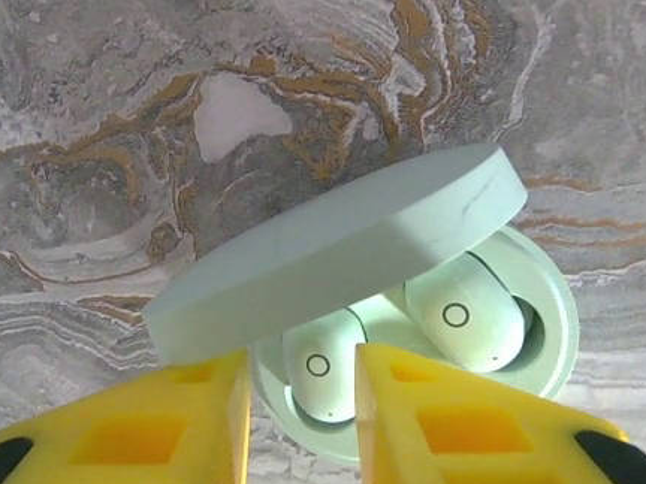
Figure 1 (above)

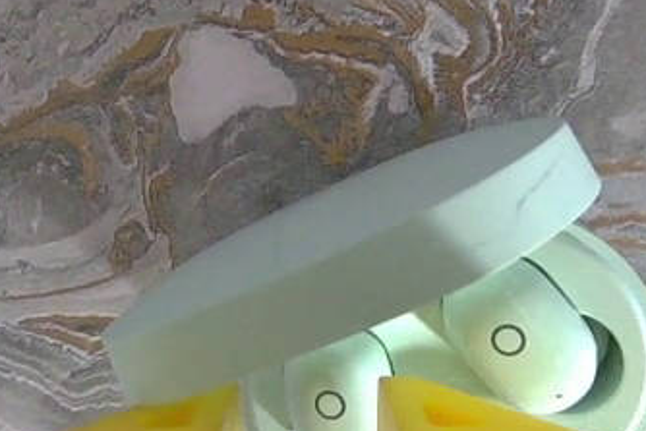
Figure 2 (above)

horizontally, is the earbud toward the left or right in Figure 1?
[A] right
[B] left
A
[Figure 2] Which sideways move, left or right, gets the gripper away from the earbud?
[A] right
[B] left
B
